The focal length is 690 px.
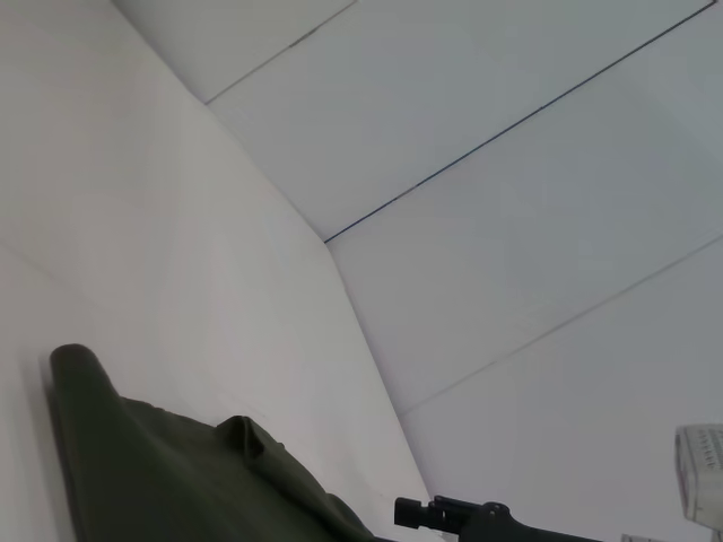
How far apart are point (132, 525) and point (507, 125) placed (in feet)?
3.320

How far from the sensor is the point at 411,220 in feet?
3.994

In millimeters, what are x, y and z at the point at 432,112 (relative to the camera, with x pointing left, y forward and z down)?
(-128, 1129, -268)

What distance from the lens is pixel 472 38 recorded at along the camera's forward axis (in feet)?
3.455

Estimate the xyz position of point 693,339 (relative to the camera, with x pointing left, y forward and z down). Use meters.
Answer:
(-0.444, 0.910, 0.084)

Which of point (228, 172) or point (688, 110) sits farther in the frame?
point (688, 110)

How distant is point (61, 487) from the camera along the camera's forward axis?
31.0 cm

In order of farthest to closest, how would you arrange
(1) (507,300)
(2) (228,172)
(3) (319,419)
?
(1) (507,300) > (2) (228,172) > (3) (319,419)

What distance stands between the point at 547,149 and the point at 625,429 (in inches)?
19.10

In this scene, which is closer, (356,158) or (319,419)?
(319,419)

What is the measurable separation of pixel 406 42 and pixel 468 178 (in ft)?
0.921

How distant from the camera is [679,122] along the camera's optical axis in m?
1.064

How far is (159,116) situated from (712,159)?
2.553 ft

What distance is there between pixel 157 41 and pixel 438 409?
0.644m

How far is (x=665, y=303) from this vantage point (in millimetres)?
948

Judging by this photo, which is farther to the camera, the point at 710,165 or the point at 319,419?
the point at 710,165

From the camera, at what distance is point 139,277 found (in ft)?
1.649

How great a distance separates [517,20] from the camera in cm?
105.4

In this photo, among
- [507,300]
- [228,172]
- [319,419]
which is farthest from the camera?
[507,300]

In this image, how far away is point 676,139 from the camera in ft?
3.461

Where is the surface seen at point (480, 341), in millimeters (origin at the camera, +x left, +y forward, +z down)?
(-193, 1050, 101)

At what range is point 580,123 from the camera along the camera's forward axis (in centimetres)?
114.6

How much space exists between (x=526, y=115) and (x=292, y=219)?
0.444 m
